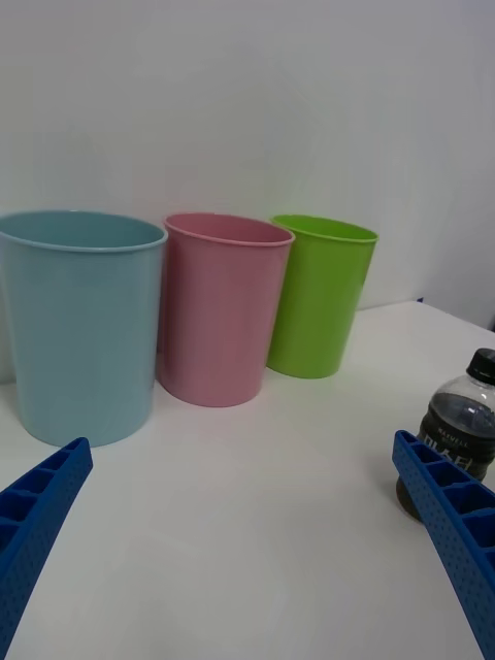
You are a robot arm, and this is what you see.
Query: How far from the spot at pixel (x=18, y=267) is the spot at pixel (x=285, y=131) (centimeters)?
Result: 44.6 centimeters
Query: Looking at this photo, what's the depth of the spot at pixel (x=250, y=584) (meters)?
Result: It's 0.304 meters away.
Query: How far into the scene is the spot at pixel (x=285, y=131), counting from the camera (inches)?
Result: Around 24.0 inches.
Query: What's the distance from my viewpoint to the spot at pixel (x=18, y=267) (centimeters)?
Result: Estimated at 33.9 centimeters.
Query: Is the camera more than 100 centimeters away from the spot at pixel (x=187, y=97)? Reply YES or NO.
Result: NO.
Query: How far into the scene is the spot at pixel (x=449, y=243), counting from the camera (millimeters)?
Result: Approximately 1012 millimeters.
